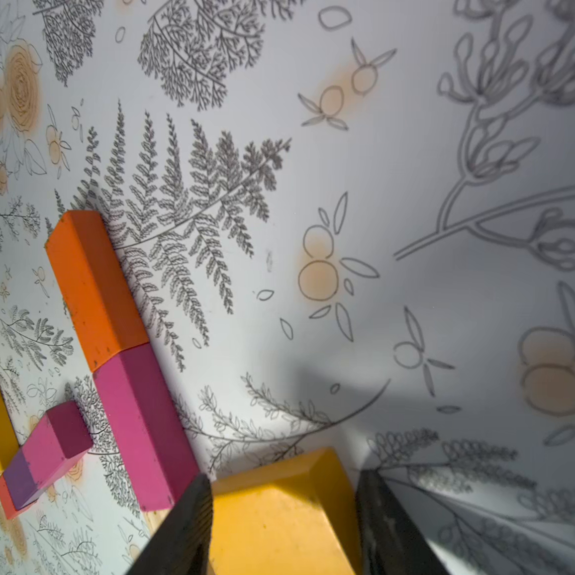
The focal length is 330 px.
how far is the hand from the amber block seen at (281, 527) at the finger tips
Give it in meters.
=> The gap is 0.012 m.
